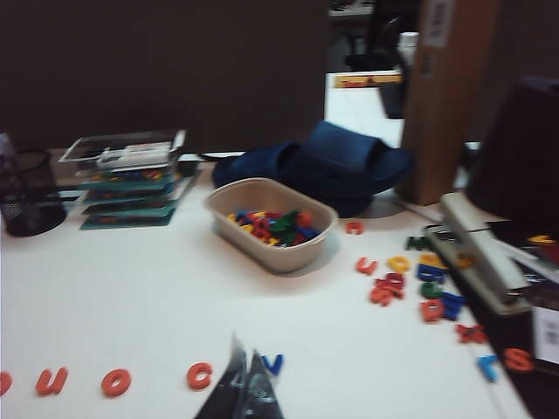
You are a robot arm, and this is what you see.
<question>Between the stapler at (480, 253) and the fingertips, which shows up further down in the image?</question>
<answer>the fingertips</answer>
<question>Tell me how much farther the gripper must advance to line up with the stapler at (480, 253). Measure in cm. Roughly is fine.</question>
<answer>roughly 28 cm</answer>
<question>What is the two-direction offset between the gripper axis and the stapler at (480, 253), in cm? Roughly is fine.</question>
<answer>right 21 cm, down 18 cm</answer>
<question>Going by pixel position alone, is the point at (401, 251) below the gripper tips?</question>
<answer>no</answer>
